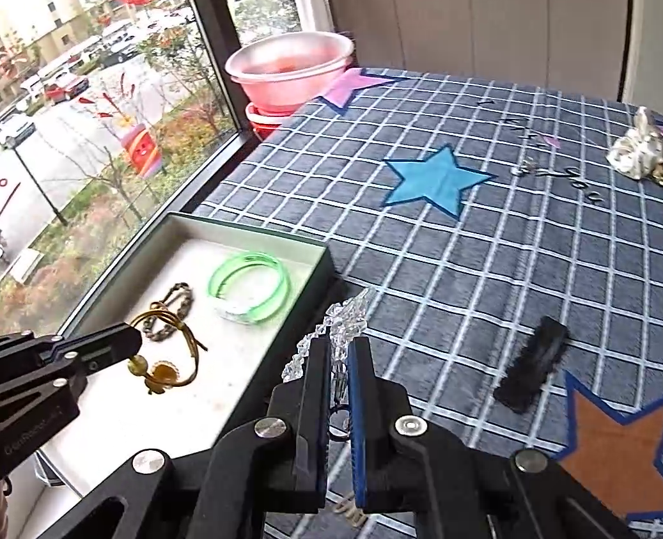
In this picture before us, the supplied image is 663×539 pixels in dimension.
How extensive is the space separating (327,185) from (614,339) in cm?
34.1

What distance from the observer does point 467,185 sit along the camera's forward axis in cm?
40.3

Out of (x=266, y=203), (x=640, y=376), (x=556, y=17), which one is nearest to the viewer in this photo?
(x=640, y=376)

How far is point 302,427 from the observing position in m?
0.078

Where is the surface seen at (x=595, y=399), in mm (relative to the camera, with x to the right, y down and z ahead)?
(192, 98, 229)

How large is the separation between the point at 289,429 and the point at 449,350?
0.235m

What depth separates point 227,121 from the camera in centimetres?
134.2

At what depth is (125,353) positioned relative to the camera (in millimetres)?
204

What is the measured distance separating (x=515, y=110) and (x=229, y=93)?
108.3 cm

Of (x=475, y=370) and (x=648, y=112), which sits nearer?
(x=475, y=370)

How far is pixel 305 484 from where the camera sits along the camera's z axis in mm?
64

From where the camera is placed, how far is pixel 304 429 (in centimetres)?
7.7

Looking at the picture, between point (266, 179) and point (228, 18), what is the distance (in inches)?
38.47

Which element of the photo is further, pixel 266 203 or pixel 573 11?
pixel 573 11

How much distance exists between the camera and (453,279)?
329mm

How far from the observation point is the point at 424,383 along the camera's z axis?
0.897ft

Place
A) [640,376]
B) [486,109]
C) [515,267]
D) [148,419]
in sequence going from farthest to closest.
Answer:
[486,109]
[515,267]
[148,419]
[640,376]

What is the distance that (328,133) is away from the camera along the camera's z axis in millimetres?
529

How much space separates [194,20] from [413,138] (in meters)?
1.025

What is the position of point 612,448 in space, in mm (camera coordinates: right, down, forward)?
(195, 128, 202)

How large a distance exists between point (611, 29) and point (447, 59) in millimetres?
661

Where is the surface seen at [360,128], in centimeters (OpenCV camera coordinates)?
(4.1, -19.6, 52.4)

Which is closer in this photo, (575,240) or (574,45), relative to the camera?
(575,240)
